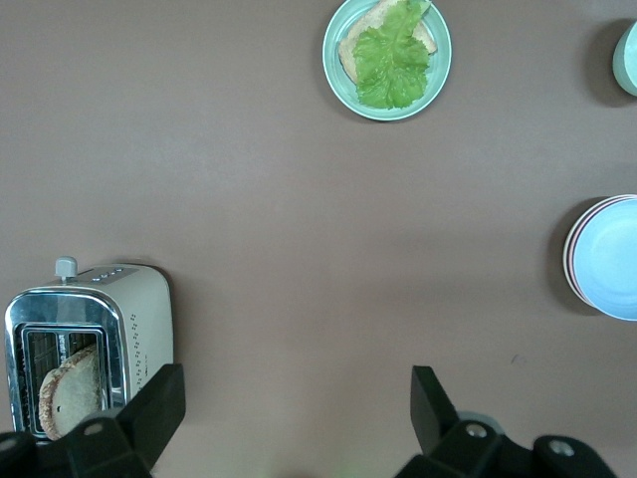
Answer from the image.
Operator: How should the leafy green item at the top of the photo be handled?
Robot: It should be gripped lightly so that the soft leaf is not crushed or torn.
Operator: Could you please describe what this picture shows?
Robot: The picture shows a grey surface holding a toaster with a slice of bread in it, a plate with bread and a lettuce leaf, a stack of dishes and part of another dish at the right edge, with dark gripper fingers along the bottom.
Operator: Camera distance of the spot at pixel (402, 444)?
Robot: About 70.1 cm
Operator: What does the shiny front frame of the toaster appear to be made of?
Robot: It appears to be made of polished metal.
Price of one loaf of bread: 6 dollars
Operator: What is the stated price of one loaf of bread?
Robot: The stated price of one loaf of bread is 6 dollars.
